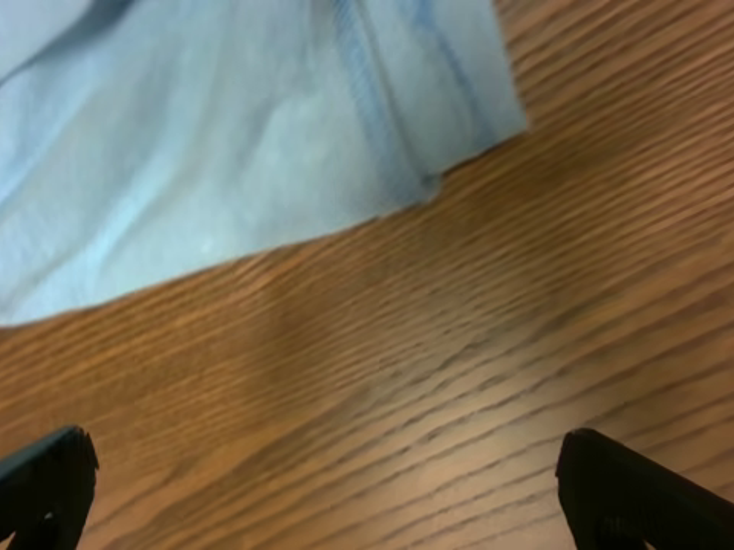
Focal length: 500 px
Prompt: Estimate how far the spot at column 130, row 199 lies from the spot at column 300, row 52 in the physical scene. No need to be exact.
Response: roughly 8 cm

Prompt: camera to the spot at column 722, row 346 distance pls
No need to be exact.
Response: roughly 16 cm

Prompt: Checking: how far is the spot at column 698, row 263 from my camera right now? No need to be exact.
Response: roughly 16 cm

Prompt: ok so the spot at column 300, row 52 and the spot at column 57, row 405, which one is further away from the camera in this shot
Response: the spot at column 57, row 405

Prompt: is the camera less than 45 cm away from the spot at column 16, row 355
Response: yes

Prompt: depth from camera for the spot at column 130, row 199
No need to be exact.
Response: roughly 17 cm

